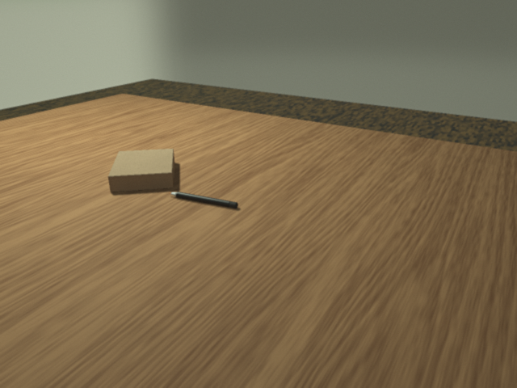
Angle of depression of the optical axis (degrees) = 25°
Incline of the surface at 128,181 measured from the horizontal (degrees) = 90°
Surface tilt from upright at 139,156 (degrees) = 90°
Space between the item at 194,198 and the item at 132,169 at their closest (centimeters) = 2.4 centimeters
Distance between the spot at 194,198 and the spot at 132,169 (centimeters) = 10.6 centimeters
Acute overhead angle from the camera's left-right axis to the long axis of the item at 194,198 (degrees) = 22°
